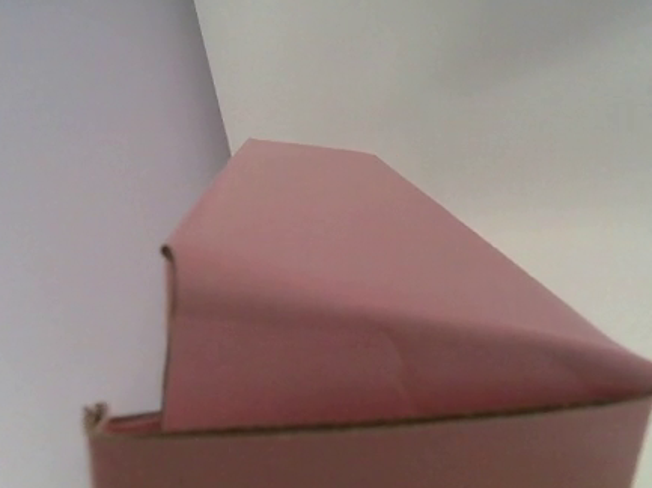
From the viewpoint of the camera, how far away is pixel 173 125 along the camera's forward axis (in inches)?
30.38

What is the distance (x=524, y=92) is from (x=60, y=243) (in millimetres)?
612

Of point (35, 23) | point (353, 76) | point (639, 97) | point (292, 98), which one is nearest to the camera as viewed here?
point (639, 97)

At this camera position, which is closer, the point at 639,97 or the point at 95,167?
the point at 639,97

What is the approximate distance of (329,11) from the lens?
442 mm

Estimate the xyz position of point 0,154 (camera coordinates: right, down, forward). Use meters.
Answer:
(-0.384, -0.105, 0.696)

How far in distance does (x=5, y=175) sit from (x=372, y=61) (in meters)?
0.508

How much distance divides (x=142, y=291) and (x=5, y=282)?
15.9 centimetres

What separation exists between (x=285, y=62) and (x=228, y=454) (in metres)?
0.522

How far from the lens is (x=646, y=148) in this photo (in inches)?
9.16

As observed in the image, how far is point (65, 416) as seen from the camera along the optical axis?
0.727 m

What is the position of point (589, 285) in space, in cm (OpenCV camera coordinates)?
(12.4, 2.0, 27.4)

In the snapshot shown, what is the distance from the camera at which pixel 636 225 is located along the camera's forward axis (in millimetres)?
244

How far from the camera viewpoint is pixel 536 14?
0.876 ft

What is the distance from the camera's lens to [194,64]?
780 mm

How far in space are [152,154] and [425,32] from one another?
503mm

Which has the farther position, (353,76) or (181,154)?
(181,154)

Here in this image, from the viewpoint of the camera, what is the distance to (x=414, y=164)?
0.388 meters

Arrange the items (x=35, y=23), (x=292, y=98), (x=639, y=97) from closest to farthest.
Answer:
(x=639, y=97)
(x=292, y=98)
(x=35, y=23)

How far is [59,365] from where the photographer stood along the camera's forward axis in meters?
0.724

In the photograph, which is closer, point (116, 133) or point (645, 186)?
point (645, 186)

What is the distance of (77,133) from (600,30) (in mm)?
642

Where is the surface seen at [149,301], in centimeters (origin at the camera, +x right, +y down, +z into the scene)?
(-23.0, 7.6, 76.4)
